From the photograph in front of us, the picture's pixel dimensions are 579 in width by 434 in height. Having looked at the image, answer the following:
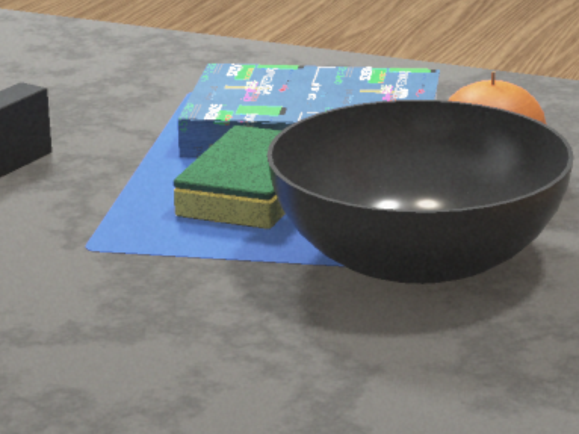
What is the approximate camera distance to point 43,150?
1383mm

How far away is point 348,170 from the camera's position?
49.61 inches

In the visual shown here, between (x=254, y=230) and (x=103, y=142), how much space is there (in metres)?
0.209

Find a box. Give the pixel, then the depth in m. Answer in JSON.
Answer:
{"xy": [6, 130], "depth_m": 1.344}

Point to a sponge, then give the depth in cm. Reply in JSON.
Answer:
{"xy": [230, 182], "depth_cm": 125.9}

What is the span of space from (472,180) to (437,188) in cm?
2.5

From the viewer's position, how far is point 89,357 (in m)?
1.088

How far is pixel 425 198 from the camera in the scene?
4.139ft

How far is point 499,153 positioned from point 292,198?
7.24 inches

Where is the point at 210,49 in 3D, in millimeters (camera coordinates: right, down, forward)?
(-69, -148, 1615)

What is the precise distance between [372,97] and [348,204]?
311 mm

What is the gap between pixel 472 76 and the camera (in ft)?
5.039

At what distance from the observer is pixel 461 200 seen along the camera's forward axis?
1.255m

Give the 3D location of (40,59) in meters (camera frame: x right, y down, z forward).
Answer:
(-0.217, -0.137, 1.597)

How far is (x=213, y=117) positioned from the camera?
1.368m

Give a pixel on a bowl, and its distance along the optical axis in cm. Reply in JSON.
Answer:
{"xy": [419, 176], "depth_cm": 126.9}

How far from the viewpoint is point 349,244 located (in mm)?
1121
